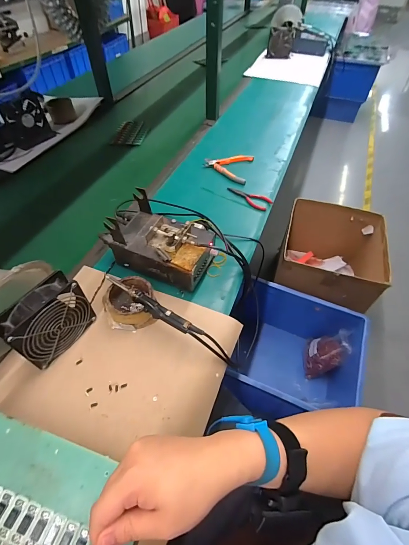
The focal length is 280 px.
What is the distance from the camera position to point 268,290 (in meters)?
1.180

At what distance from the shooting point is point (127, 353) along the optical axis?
0.474 m

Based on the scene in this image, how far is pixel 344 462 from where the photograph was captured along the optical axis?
32.4 cm

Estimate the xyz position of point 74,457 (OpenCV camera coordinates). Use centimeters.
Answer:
(-16.7, 23.7, 35.9)

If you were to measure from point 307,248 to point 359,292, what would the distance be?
1.645 feet

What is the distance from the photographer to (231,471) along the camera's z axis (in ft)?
0.907

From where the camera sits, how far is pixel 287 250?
1.603m

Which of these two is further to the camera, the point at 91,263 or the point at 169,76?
the point at 169,76

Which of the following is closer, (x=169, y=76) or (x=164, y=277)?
(x=164, y=277)

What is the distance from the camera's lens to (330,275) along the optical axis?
1094mm

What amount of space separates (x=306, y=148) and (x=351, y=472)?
2439 millimetres

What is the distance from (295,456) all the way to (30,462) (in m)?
0.319

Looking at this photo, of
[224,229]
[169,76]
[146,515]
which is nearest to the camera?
[146,515]

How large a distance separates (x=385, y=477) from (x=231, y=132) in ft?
3.358

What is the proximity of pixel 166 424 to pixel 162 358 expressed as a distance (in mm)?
99

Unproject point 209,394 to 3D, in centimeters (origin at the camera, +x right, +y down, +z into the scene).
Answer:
(0.8, 19.5, 44.7)

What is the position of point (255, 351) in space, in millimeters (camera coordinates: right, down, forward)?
(229, 353, 1251)

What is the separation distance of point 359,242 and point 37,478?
57.61 inches

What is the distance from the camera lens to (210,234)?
557 mm

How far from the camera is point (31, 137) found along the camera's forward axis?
2.992 feet

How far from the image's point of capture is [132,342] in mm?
487

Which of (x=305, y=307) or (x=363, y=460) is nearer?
(x=363, y=460)

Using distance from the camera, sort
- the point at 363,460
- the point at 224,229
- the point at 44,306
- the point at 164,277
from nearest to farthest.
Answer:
the point at 363,460 → the point at 44,306 → the point at 164,277 → the point at 224,229
